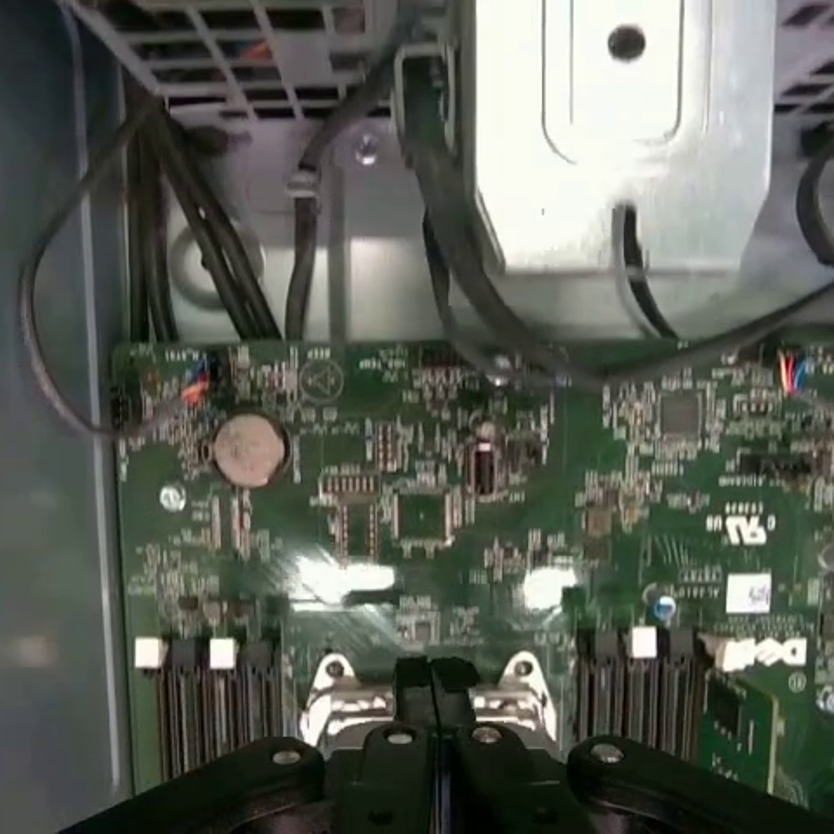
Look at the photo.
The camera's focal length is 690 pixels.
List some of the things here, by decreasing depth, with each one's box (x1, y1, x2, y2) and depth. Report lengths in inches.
black cable: [127, 137, 149, 342], 8.1 in
black memory slot: [151, 672, 174, 780], 8.1 in
black cable: [149, 118, 261, 341], 8.0 in
black memory slot: [622, 660, 650, 742], 8.0 in
black memory slot: [162, 671, 184, 777], 7.9 in
black memory slot: [657, 662, 683, 754], 7.9 in
black cable: [158, 116, 281, 339], 7.8 in
silver metal bracket: [299, 652, 558, 752], 7.6 in
silver coin cell battery: [212, 414, 288, 490], 7.6 in
black cable: [285, 12, 417, 341], 6.4 in
black cable: [613, 205, 678, 339], 4.4 in

